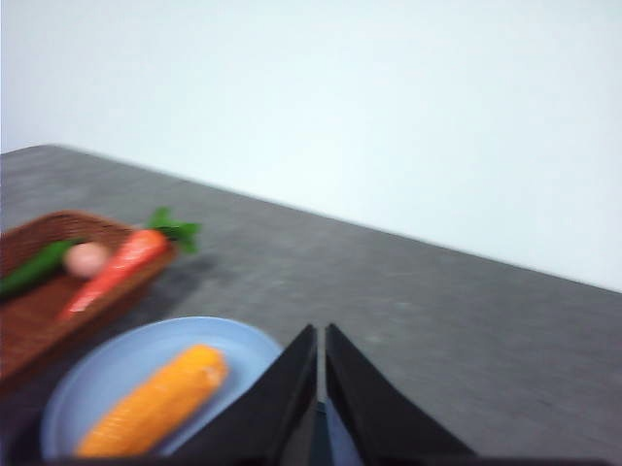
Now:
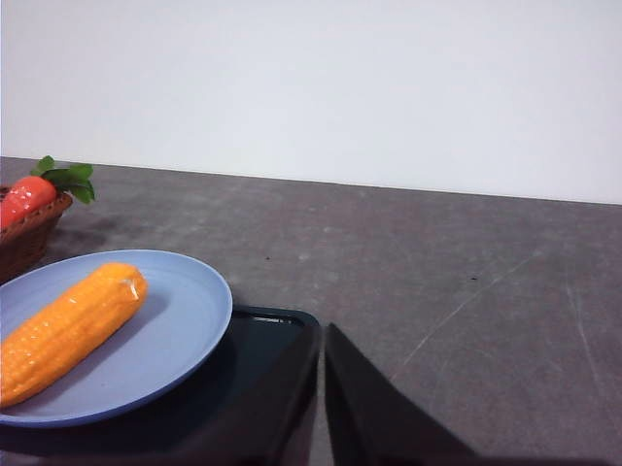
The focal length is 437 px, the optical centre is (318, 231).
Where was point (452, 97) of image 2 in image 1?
[562, 180]
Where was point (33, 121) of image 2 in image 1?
[156, 139]
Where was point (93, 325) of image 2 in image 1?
[176, 412]
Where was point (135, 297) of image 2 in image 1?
[215, 383]
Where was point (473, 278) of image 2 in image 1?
[545, 402]
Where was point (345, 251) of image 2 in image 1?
[416, 339]
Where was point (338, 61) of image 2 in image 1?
[444, 127]
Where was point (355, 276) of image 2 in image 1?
[420, 375]
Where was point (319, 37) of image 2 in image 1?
[427, 102]
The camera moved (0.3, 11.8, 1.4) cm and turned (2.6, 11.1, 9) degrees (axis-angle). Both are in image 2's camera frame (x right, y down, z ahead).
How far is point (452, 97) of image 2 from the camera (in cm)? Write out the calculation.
Match in image 1: (562, 180)
Lens distortion: small
Corrected for the turn = (562, 180) rotated by (-2.6, -11.1, -9) degrees = (452, 175)
Disparity in y = 175 - 97 = 78 px
Pixels from centre = 175 - 231 = -56 px
Depth = (focal length × move down - pixels from centre × move ahead) / disparity = (437 × 11.8 - (-56) × 1.4) / 78 = (5156.6 - (-78.4)) / 78 = 5235 / 78 = 67.1 cm
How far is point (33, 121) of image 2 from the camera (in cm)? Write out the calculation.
Match in image 1: (156, 139)
Lens distortion: small
Corrected for the turn = (156, 139) rotated by (-2.6, -11.1, -9) degrees = (40, 187)
Disparity in y = 187 - 121 = 66 px
Pixels from centre = 187 - 231 = -44 px
Depth = (focal length × move down - pixels from centre × move ahead) / disparity = (437 × 11.8 - (-44) × 1.4) / 66 = (5156.6 - (-61.6)) / 66 = 5218.2 / 66 = 79.1 cm
